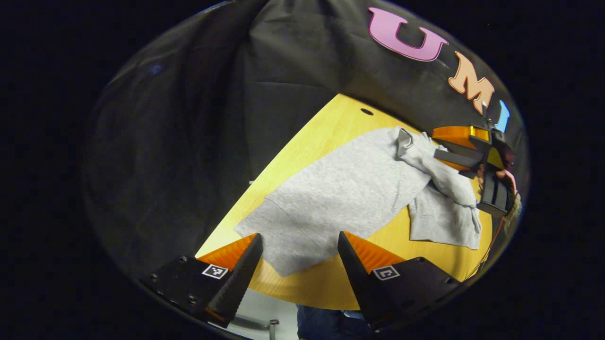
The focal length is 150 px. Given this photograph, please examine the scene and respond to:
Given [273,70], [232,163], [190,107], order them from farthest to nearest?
[232,163] → [273,70] → [190,107]

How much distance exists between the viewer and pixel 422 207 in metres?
0.20

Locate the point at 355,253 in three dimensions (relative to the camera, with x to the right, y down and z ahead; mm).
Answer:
(42, 72, 99)

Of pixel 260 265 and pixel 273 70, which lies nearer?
pixel 260 265

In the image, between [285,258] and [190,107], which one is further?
[190,107]

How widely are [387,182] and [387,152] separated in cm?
10.9

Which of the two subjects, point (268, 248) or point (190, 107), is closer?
point (268, 248)

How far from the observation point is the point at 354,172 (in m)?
0.24

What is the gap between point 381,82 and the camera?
0.45 m

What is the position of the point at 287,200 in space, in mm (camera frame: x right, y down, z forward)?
(-18, 38, 181)

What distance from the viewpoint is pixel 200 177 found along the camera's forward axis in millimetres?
440

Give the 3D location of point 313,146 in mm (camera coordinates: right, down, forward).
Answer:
(19, -57, 272)

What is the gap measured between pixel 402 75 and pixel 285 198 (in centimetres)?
65.9

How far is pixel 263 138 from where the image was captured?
70.1 centimetres

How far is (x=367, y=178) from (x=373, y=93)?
20.50 inches

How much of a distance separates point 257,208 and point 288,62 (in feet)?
1.95

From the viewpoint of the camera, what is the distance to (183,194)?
373mm

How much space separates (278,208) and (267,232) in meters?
0.03

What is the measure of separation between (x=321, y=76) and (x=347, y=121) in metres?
0.33

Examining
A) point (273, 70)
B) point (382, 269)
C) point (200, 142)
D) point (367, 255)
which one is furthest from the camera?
point (273, 70)

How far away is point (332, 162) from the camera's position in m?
0.25

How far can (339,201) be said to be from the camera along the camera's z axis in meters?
0.20

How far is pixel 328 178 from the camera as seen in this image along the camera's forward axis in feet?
0.73
